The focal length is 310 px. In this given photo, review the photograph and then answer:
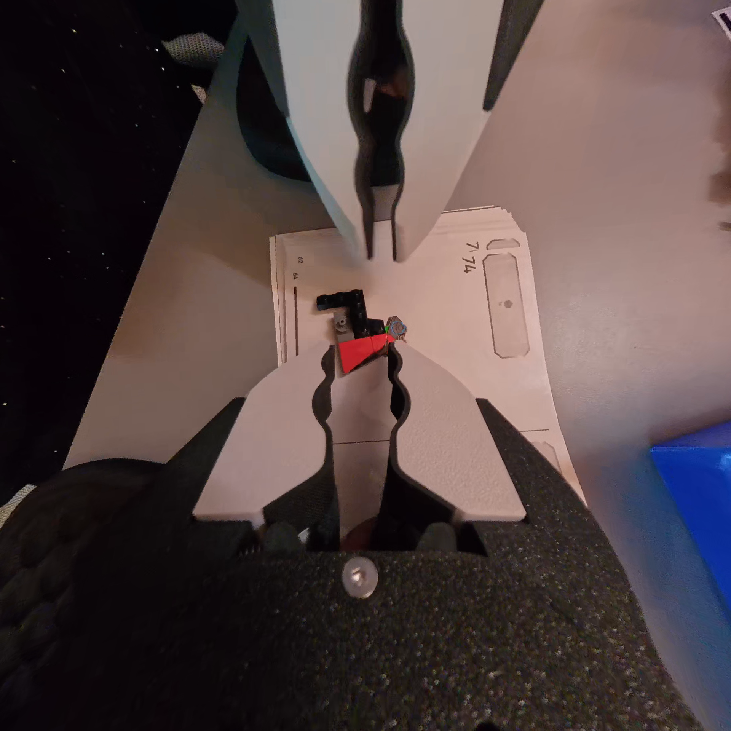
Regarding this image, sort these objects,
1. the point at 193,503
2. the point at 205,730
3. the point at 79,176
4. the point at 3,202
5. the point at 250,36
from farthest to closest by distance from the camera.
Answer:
the point at 79,176 > the point at 3,202 > the point at 250,36 > the point at 193,503 > the point at 205,730

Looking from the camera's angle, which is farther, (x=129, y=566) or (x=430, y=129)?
(x=430, y=129)

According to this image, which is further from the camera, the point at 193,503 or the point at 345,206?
the point at 345,206

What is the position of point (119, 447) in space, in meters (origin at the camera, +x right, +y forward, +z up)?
(-0.124, 0.155, -0.042)

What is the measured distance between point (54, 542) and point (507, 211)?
0.266 metres

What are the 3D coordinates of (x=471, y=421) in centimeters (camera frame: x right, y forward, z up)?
(2.9, 8.4, -1.5)

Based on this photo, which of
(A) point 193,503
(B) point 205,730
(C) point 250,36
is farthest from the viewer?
(C) point 250,36

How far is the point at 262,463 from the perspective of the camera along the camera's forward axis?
0.073 meters

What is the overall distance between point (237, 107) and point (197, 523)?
0.707 feet

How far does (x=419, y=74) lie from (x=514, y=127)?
125 millimetres

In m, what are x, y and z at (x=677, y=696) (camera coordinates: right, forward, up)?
(0.042, 0.042, -0.045)

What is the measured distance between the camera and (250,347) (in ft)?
0.530

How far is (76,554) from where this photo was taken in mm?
129

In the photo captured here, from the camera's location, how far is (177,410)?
0.516 feet

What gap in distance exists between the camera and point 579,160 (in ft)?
0.561

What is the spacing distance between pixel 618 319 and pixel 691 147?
0.365ft

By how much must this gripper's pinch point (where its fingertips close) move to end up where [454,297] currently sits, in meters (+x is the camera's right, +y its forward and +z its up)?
(0.048, 0.017, 0.026)

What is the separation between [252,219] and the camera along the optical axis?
6.91 inches

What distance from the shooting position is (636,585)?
0.132m

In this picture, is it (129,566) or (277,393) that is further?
(277,393)

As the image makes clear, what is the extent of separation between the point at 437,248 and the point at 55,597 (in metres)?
0.233

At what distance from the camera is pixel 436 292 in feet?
0.529

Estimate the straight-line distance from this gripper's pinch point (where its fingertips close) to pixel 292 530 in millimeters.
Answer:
95

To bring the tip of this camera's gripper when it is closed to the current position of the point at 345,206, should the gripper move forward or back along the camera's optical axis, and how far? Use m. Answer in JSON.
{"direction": "back", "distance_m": 0.029}

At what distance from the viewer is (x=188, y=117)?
0.194m

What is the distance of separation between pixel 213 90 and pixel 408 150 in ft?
0.576

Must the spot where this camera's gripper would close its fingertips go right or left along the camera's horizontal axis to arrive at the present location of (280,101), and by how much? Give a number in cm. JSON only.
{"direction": "left", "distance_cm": 2.6}
